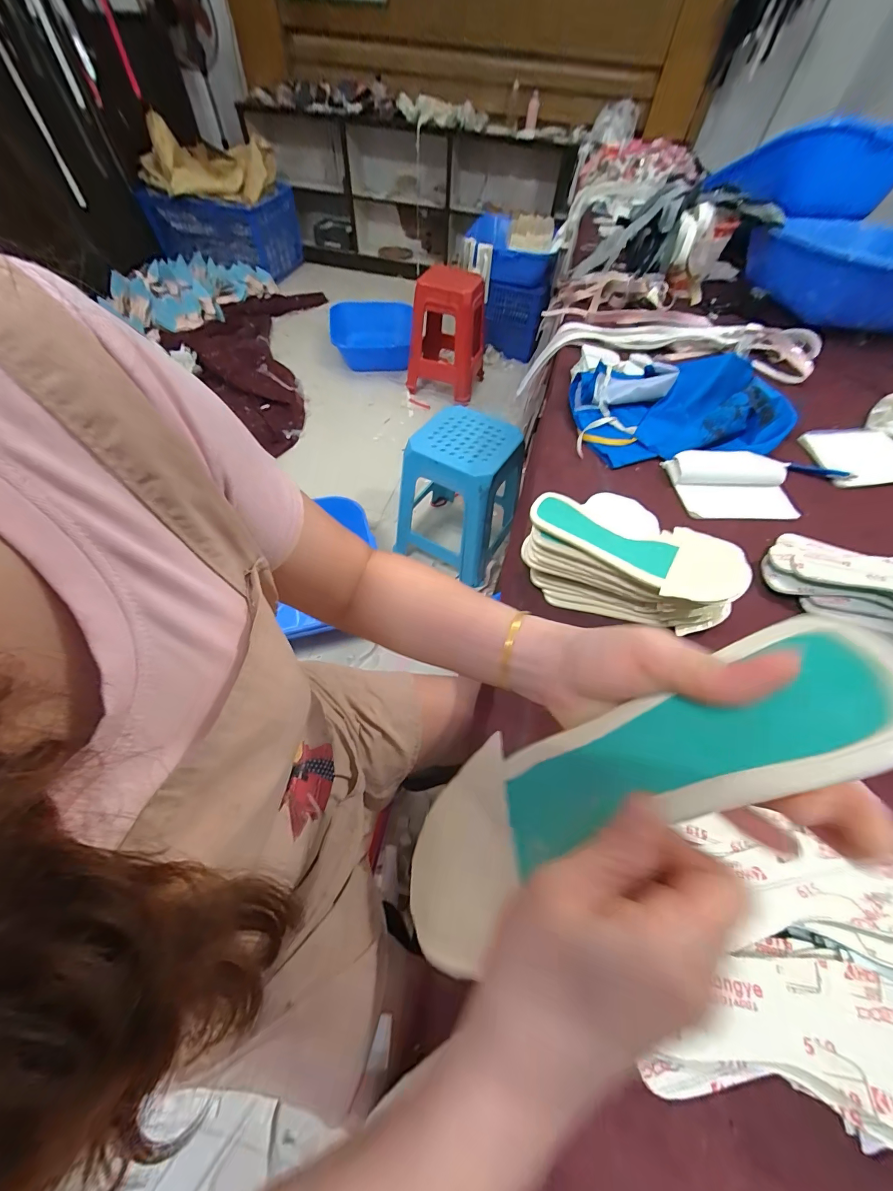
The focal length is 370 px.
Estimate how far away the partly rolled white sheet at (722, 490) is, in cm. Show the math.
Endpoints: (661, 467), (787, 469)
Physical size ≈ 22.9 cm
Size in pixels = sqrt((787 - 661)^2 + (469 - 467)^2) = 126 px
Depth = focal length * physical size / size in pixels = 370 * 22.9 / 126 = 67.2 cm
